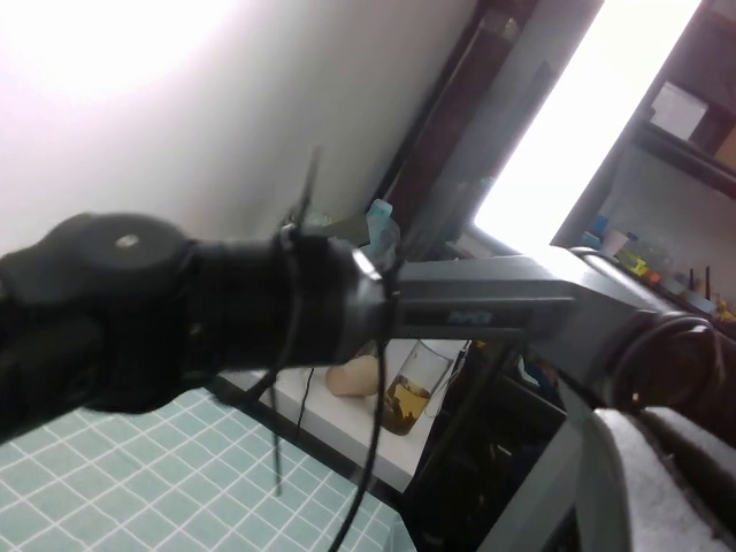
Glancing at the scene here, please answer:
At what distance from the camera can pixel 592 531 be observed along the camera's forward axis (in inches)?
4.23

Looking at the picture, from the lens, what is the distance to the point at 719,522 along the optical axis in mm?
81

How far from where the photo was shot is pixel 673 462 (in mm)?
95

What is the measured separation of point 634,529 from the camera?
0.079m

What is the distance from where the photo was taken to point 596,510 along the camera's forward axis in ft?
0.346

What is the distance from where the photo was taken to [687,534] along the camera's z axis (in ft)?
0.254

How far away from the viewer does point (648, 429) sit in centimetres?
10.4
